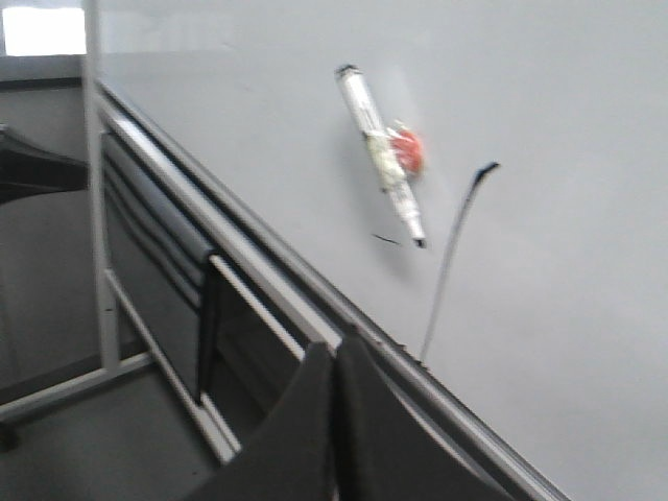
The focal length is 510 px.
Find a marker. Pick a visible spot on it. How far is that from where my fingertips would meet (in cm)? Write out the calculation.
Where the fingertips would meet: at (341, 378), depth ≈ 11.7 cm
Marker: at (356, 93), depth ≈ 33.5 cm
Ahead = object depth - fingertip depth = 33.5 - 11.7 = 21.8 cm
Right of the fingertips ≈ 1.1 cm
Down from the fingertips ≈ -12.8 cm
Straight-line distance = sqrt(ahead^2 + right^2 + down^2) = sqrt(21.8^2 + 1.1^2 + (-12.8)^2) = 25.3 cm
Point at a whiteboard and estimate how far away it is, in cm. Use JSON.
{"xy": [548, 89], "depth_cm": 25.9}
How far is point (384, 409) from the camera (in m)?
0.082
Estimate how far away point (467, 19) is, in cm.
28.6
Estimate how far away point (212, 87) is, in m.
0.531
